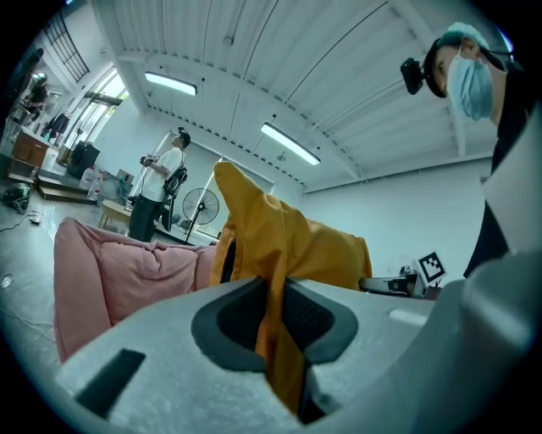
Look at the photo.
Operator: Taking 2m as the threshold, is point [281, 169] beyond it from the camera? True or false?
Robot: True
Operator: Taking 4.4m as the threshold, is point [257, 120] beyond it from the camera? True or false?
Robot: False
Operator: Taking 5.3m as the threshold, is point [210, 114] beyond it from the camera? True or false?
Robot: False
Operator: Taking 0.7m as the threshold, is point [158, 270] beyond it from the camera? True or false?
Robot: False
